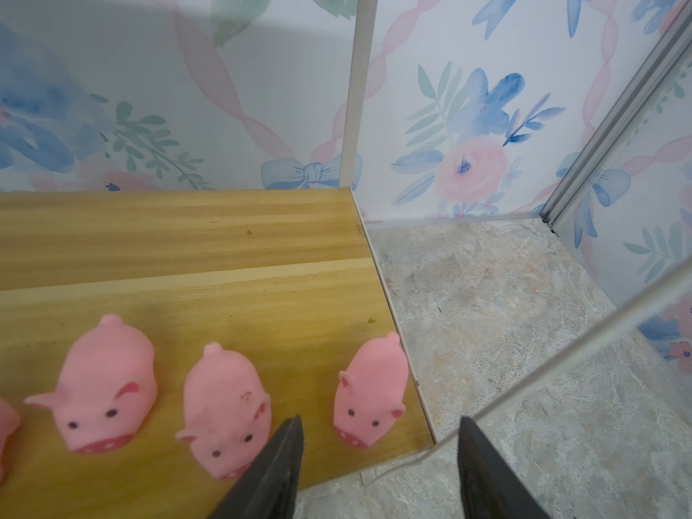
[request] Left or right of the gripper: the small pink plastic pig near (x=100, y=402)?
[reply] For the small pink plastic pig near (x=100, y=402), it's left.
